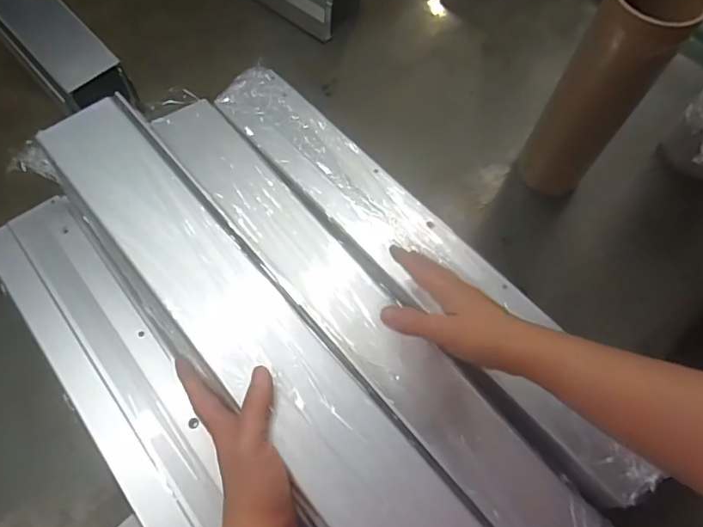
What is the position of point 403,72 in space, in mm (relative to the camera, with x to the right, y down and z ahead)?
(77, -286, 742)

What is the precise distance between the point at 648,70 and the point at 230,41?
1.813 feet

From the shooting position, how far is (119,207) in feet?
1.33

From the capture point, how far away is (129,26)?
73.9 centimetres

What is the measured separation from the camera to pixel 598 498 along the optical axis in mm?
447

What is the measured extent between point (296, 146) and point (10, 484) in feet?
1.46

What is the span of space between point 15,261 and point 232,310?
0.894ft

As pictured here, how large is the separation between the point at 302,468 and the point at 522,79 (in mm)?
647

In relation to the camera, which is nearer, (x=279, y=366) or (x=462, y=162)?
(x=279, y=366)

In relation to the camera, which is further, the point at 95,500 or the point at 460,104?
the point at 460,104

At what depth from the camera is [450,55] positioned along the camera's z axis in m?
0.75

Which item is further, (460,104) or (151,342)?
(460,104)

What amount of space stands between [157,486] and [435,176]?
48.1 cm

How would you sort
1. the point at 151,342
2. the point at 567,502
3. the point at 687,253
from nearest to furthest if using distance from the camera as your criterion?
the point at 567,502, the point at 151,342, the point at 687,253

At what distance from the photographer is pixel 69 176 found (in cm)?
41.7

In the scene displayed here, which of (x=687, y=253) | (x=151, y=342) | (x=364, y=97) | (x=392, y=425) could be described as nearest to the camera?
(x=392, y=425)

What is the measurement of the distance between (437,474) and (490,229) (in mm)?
358

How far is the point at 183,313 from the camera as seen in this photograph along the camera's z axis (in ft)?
1.23

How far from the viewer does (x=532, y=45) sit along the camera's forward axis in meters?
0.79

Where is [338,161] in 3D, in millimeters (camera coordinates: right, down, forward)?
(-15, -115, 559)

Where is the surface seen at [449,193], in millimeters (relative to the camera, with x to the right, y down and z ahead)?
(129, -92, 663)

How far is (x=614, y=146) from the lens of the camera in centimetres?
71.8

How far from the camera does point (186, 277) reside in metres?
0.39
